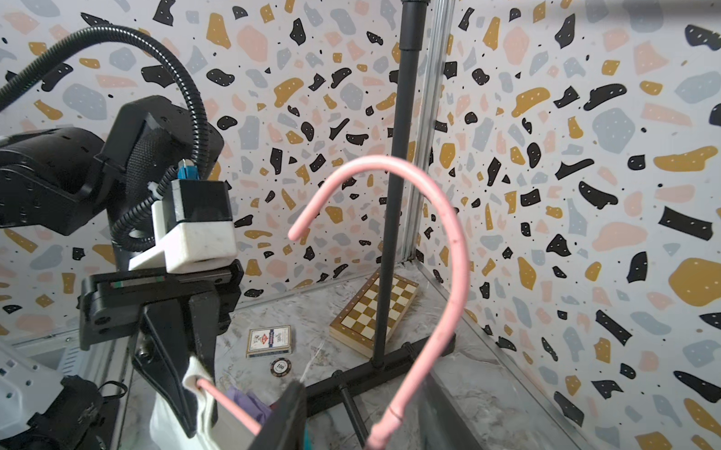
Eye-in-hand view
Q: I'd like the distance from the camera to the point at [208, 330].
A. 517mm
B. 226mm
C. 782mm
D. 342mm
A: B
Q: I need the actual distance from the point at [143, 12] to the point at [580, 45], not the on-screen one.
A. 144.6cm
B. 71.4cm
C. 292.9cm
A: B
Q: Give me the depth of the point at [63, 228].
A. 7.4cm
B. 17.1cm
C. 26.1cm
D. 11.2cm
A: C
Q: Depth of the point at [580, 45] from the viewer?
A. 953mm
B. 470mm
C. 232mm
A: B
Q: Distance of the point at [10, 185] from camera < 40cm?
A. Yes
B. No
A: A
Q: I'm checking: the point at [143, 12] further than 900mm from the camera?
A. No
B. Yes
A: A
